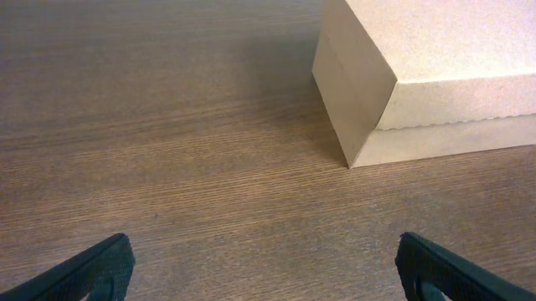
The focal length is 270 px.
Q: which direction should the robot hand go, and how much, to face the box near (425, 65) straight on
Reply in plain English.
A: Shift it 96 millimetres right and 47 millimetres up.
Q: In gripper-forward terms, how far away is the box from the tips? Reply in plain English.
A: Approximately 101 millimetres.
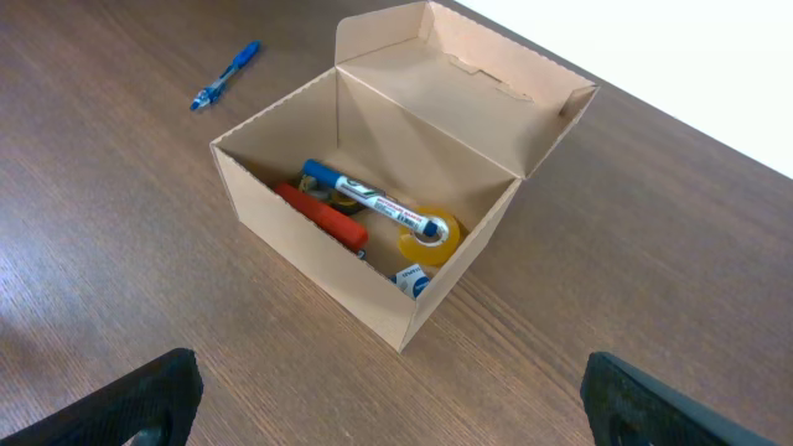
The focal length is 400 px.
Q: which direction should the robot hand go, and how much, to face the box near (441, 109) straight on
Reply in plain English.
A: Shift it 40 millimetres right and 15 millimetres up.
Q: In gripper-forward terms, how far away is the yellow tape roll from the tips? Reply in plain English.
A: Approximately 243 millimetres.
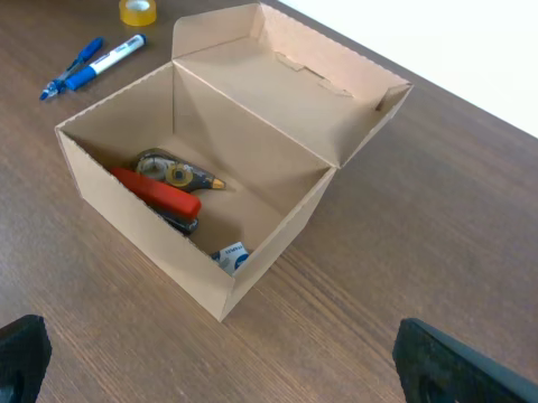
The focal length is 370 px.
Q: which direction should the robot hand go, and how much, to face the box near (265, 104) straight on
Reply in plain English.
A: Shift it 37 millimetres right and 11 millimetres up.
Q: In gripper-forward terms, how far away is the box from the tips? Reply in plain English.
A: Approximately 275 millimetres.
